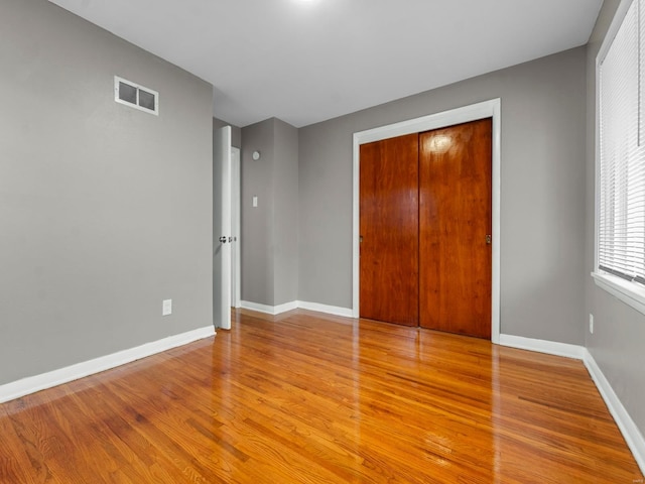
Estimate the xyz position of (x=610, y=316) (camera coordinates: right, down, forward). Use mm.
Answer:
(1702, 438, 1751)

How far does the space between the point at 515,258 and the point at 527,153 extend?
91cm

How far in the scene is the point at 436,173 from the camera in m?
3.09

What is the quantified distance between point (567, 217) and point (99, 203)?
3615 mm

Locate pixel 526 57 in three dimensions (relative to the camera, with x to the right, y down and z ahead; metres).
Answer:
(1.73, -1.56, 2.51)

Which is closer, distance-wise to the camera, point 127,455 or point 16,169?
point 127,455

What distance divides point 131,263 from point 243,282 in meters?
1.84

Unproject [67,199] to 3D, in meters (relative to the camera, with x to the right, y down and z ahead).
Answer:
(-1.72, -0.29, 2.00)

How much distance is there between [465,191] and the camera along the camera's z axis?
2934 millimetres

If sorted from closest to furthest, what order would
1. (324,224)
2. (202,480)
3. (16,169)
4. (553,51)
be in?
(202,480) < (16,169) < (553,51) < (324,224)

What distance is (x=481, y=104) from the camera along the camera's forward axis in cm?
276

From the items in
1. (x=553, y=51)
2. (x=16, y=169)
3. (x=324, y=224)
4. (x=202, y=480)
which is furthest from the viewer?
(x=324, y=224)

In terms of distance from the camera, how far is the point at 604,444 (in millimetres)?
1388

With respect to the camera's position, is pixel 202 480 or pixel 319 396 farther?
pixel 319 396

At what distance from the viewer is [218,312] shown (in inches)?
127

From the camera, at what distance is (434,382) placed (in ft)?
6.57

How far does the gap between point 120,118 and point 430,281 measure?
10.3 feet

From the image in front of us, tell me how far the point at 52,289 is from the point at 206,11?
6.91ft

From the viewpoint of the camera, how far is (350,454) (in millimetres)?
1327

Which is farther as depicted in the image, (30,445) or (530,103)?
(530,103)

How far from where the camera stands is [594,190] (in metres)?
2.12

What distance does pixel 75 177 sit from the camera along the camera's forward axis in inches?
80.3

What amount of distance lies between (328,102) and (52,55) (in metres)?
2.34
